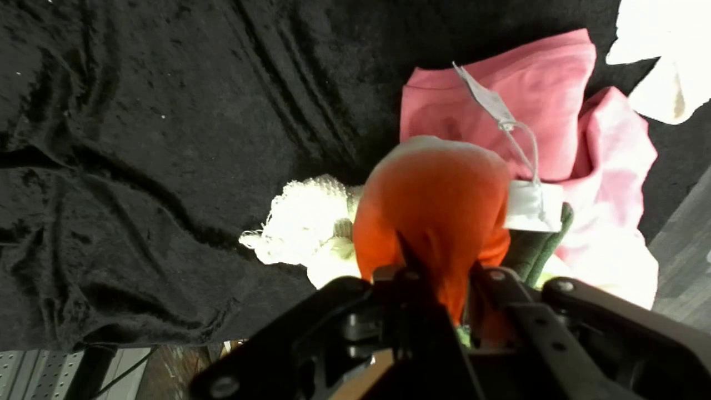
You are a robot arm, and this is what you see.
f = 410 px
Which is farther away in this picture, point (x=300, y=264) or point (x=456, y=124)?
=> Point (x=300, y=264).
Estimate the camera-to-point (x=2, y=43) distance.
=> About 25.5 cm.
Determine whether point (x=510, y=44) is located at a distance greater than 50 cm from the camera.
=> No.
